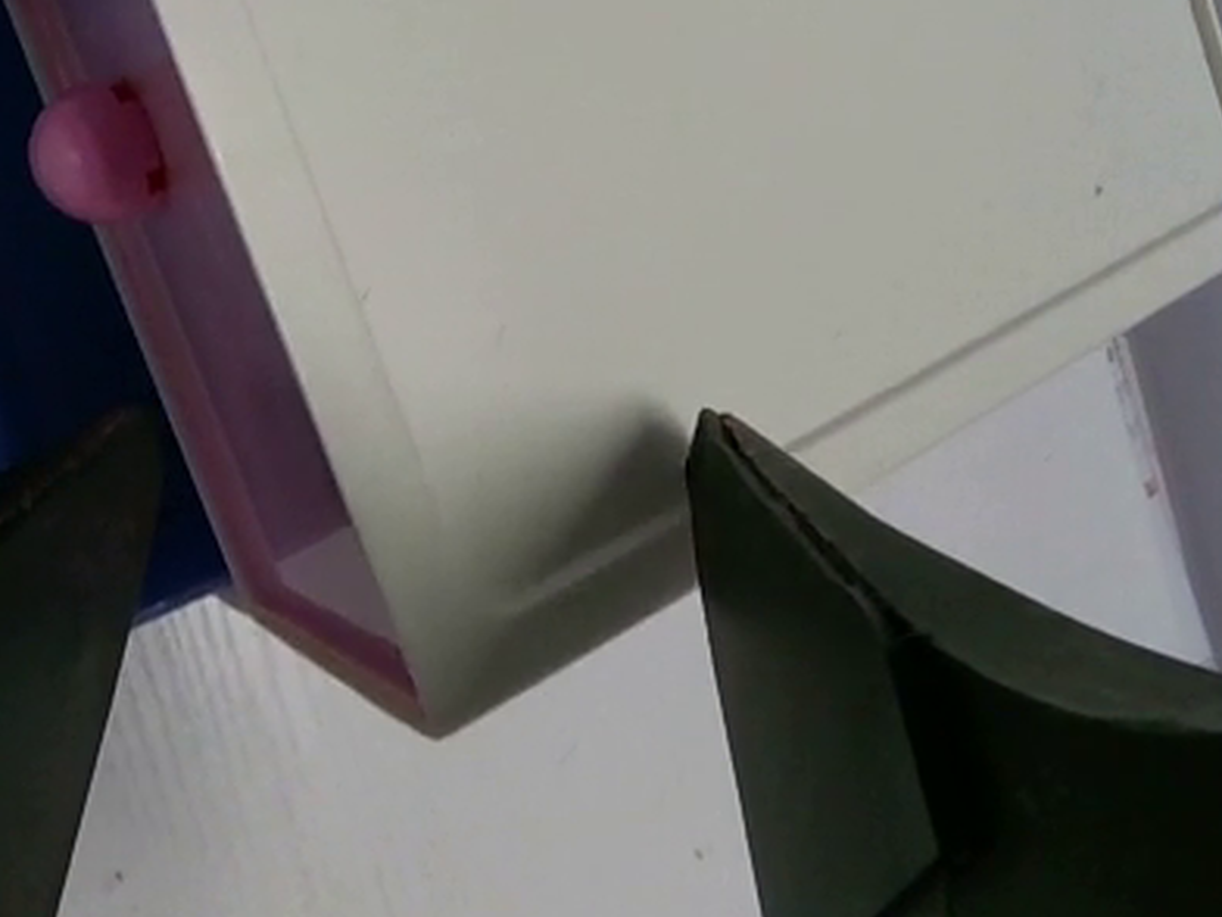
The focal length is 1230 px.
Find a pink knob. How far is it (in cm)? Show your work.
Position in the image: (91, 148)
Opposite edges: (73, 93), (116, 220)
Size in the image = √((116 − 73)² + (220 − 93)²) = 134 px
Real size ≈ 1.7 cm
Depth = focal length × real size / size in the image = 1230 × 1.7 / 134 = 15.6 cm
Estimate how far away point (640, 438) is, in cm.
14.7
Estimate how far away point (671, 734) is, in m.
0.34
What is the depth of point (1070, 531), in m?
0.41
